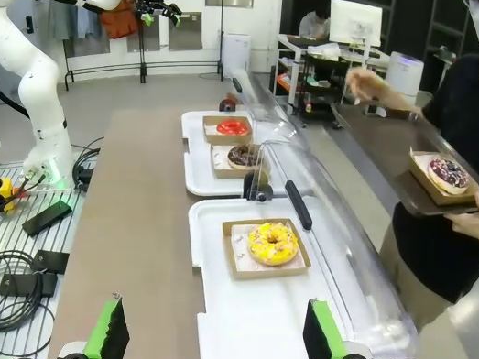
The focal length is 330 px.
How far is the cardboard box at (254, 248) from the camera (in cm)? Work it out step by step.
True size: about 14.7 cm
Opposite edges: (226, 251), (303, 245)
Size in pixels = sqrt((303 - 226)^2 + (251 - 245)^2) = 77 px
Depth = focal length * true size / size in pixels = 330 * 14.7 / 77 = 63.0 cm
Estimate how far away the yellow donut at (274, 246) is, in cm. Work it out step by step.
True size: about 9.1 cm
Opposite edges: (248, 244), (297, 244)
Size in pixels = 297 - 248 = 49 px
Depth = focal length * true size / size in pixels = 330 * 9.1 / 49 = 61.3 cm
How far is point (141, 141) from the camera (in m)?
0.957
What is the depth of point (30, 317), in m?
0.663
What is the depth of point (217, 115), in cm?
103.5
